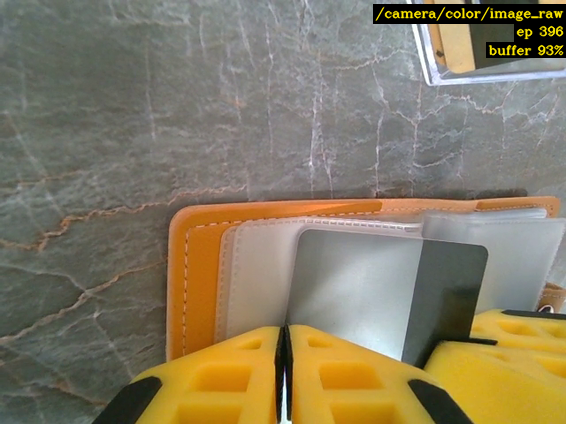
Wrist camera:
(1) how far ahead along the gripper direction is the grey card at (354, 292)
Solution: 0.8cm
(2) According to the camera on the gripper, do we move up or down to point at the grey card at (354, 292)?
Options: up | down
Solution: up
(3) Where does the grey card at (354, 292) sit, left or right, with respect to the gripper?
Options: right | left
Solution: right
